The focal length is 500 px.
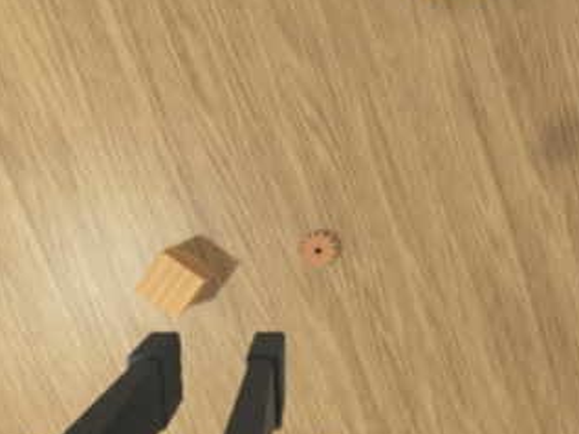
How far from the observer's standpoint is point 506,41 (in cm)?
36.2

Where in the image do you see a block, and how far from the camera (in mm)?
(174, 281), 359 mm

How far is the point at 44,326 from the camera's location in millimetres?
407

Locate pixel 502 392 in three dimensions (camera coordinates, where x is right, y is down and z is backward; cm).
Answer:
(17.3, 14.2, -38.3)

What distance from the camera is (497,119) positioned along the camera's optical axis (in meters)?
0.367

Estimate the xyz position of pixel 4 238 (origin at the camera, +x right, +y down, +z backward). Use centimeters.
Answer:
(-21.2, 1.8, -40.3)

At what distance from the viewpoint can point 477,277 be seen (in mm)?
378

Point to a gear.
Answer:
(323, 246)

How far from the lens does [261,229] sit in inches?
15.26

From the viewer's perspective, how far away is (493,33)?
36.3cm

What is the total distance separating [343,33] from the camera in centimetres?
37.1

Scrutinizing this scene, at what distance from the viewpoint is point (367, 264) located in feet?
1.258
